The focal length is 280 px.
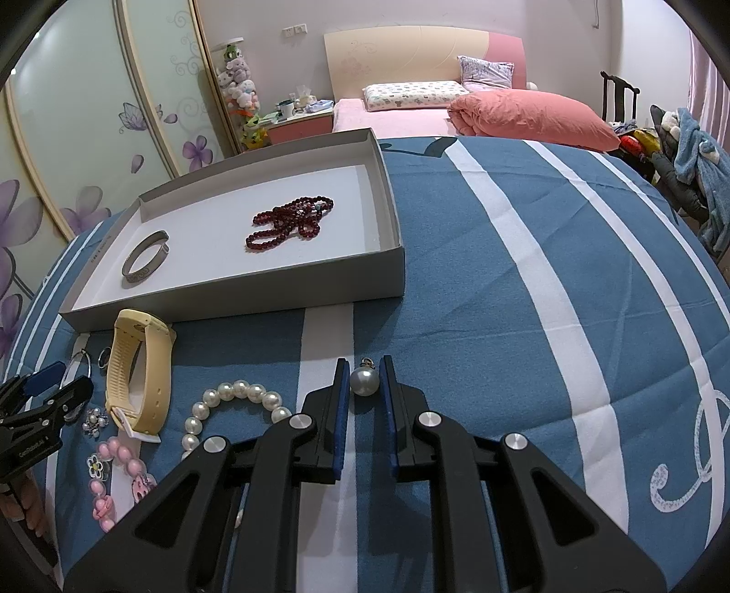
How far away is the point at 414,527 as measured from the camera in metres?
0.082

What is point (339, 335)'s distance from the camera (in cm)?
14.6

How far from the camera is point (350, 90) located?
64.06 inches

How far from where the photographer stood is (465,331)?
0.138 metres

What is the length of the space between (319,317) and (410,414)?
0.290 feet

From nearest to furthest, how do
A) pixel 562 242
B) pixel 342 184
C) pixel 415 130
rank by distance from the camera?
pixel 562 242 → pixel 342 184 → pixel 415 130

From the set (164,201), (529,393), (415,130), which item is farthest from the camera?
(415,130)

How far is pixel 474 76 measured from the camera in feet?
4.626

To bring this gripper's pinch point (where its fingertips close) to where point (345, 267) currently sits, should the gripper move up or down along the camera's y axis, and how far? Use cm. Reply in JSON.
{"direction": "up", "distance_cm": 5.0}

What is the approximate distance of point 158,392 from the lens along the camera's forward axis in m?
0.116

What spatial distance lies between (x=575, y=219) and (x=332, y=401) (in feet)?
0.785

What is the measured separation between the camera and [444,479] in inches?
2.05

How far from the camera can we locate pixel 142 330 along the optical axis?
13.4 cm

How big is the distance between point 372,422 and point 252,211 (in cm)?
21.5

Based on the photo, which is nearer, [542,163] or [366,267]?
[366,267]

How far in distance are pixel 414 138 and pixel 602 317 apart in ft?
0.978

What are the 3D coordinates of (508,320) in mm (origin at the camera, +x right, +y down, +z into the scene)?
(78, 13, 138)

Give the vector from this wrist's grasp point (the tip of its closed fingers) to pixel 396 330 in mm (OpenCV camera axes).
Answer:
(15, -19, 15)

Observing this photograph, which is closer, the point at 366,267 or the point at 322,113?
the point at 366,267

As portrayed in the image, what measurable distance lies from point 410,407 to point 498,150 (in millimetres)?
325

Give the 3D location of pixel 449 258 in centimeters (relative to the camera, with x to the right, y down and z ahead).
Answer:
(5.4, -2.4, 17.2)

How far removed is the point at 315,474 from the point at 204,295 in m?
0.121

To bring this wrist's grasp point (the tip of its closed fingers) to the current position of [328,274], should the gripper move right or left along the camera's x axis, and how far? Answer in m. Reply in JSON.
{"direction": "left", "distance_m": 0.019}

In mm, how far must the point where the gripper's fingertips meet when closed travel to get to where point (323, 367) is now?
22

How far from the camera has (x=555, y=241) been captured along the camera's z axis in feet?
0.563

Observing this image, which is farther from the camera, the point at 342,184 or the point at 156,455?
the point at 342,184

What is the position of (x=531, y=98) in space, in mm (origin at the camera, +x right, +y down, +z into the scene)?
(688, -815, 789)
